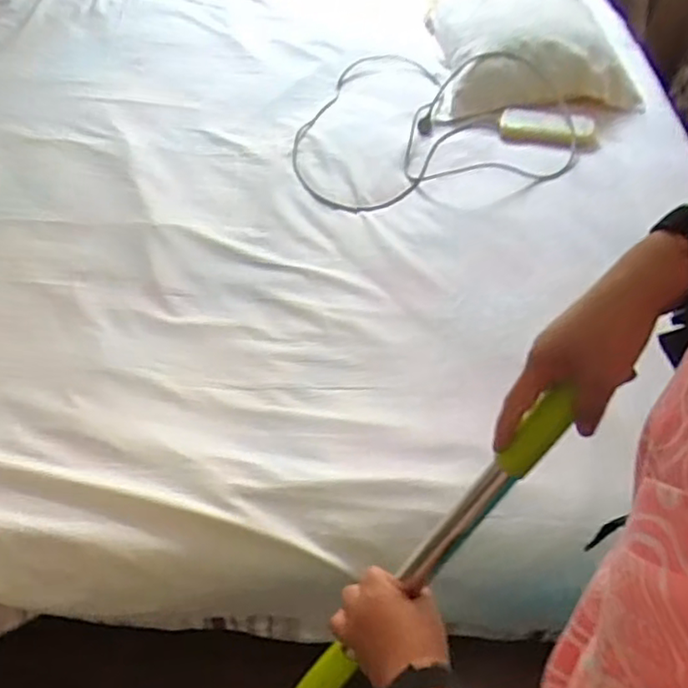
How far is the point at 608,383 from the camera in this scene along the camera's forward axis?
0.461 m

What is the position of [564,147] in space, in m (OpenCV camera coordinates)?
(0.505, -0.449, 1.535)

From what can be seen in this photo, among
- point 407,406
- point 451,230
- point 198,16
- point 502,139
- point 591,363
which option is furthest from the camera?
point 198,16

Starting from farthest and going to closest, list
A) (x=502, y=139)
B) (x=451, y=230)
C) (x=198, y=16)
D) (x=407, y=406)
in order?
(x=198, y=16), (x=502, y=139), (x=451, y=230), (x=407, y=406)

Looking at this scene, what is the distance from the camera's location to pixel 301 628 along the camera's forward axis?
3.477 ft

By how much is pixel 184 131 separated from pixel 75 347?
0.716 metres

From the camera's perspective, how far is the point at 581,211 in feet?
4.618

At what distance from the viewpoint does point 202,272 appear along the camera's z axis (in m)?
1.275

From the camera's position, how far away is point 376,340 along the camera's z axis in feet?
3.881

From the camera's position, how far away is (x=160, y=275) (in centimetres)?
127.4

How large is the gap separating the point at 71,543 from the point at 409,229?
2.798ft

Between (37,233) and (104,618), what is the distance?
776 millimetres

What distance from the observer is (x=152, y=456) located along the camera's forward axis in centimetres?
100.4

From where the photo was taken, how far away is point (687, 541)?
229mm

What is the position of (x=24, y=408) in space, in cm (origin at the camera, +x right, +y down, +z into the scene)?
(-51.3, 10.4, 107.9)

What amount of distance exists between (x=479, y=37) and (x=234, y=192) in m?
0.820

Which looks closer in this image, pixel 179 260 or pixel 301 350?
pixel 301 350

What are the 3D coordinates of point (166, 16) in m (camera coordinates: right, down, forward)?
(-0.561, -1.037, 2.124)

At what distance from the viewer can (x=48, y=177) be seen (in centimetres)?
147.9

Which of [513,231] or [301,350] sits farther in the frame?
[513,231]

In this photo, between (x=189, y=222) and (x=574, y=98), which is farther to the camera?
(x=574, y=98)

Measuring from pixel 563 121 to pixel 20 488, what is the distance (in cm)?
137.8

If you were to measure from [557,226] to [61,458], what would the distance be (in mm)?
1031
